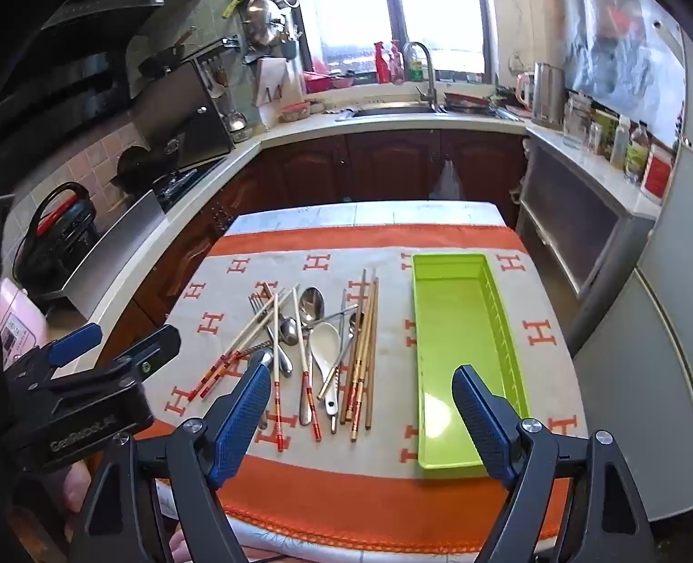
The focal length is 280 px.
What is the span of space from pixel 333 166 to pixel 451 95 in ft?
2.11

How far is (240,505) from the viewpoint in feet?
0.74

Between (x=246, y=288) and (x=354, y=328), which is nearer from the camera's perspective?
(x=354, y=328)

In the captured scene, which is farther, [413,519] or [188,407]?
[188,407]

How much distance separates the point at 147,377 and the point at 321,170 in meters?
1.11

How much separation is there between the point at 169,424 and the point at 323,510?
0.26 metres

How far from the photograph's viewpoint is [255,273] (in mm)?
521

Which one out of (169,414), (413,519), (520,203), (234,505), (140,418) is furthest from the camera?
(520,203)

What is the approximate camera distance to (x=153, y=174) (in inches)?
28.10

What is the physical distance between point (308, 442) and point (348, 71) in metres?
1.69

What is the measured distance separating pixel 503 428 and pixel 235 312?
45.5cm

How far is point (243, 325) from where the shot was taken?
42.9 centimetres

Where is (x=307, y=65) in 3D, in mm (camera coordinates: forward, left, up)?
(1272, 249, 1286)

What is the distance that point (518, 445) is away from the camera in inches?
2.39

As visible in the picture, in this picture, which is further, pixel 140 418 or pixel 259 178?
pixel 259 178

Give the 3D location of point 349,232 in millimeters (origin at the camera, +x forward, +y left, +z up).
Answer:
(564, -5, 99)

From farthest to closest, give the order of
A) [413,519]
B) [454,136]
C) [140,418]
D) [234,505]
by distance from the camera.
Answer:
[454,136] > [234,505] > [413,519] > [140,418]

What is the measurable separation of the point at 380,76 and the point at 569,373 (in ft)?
5.20

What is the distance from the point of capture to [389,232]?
0.54 metres

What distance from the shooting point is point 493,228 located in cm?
50.6

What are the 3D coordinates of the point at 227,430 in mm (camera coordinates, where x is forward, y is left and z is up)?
(70, 37, -44)

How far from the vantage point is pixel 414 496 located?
215 millimetres

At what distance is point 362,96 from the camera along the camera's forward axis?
1.30 metres
